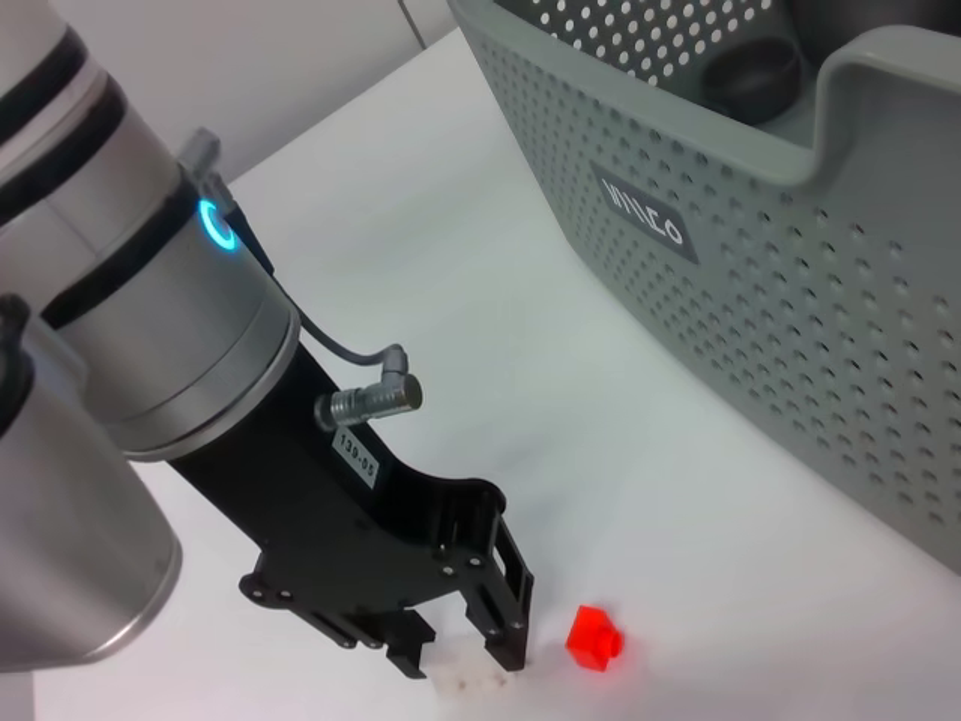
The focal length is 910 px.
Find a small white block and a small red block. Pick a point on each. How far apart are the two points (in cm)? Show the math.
Small white block: at (469, 684), depth ~ 32.2 cm
Small red block: at (593, 636), depth ~ 30.0 cm
Gap across the image ~ 4.8 cm
Depth gap = 32.2 - 30.0 = 2.2 cm
Straight-line distance = sqrt(gap across the image**2 + depth gap**2) = sqrt(4.8**2 + 2.2**2) = 5.3 cm
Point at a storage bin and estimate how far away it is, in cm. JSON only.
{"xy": [780, 256], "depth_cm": 22.9}
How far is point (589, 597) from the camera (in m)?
0.33
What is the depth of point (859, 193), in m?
0.18
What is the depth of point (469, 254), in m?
0.50
